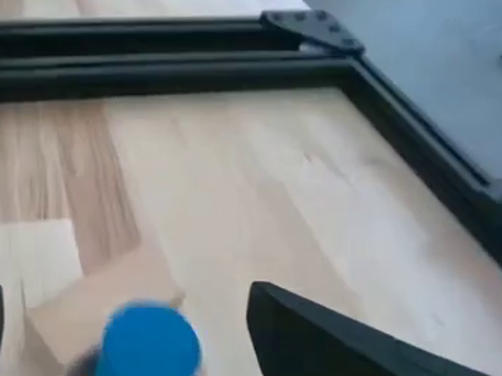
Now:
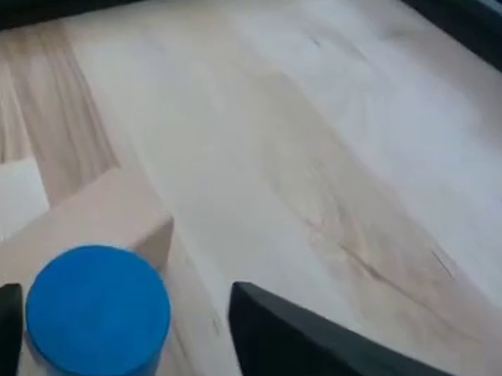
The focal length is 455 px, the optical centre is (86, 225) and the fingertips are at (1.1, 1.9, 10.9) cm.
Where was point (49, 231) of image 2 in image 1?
[84, 297]
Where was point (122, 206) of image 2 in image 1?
[147, 284]
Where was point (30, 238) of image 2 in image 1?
[68, 302]
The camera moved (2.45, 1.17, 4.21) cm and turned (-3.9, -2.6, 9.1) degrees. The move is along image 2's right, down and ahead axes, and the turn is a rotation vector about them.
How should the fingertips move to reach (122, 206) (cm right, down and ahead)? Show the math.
In image 1: (147, 284)
Lens distortion: small
Corrected for the turn = (147, 284) rotated by (3.9, 2.6, -9.1) degrees = (174, 241)
Disparity in x = 174 − 122 = 52 px
Pixels from centre = 174 − 86 = 88 px
Depth = (focal length × move right − pixels from centre × move ahead) / disparity = (455 × 2.45 − 88 × 4.21) / 52 = (1114.75 − 370.48) / 52 = 744.27 / 52 = 14.3 cm
Right of the camera = (x − centre x) × depth / focal length = (122 − 86) × 14.3 / 455 = 1.1 cm
Down from the camera = (y − centre y) × depth / focal length = (206 − 225) × 14.3 / 455 = -0.6 cm
From the fingertips = (right, down, depth) − fingertips = (1.1, -0.6, 14.3) − (1.1, 1.9, 10.9) = (0.0, -2.5, 3.4) cm
Is that point where the fingertips would close? no
